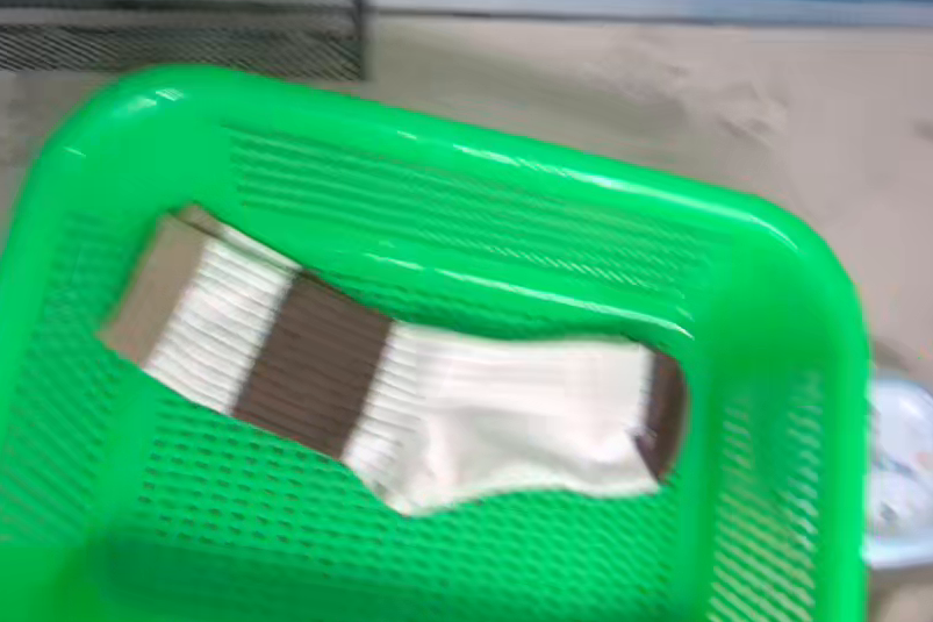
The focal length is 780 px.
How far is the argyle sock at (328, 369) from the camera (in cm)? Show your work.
Real span ≈ 27.8 cm
Opposite edges: (119, 305), (667, 473)
Span in the image = √((667 - 119)² + (473 - 305)²) = 573 px
Distance from the camera = focal length · real span / span in the image = 780 · 27.8 / 573 = 37.8 cm
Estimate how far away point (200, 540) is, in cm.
37.8
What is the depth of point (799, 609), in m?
0.346
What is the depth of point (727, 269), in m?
0.388
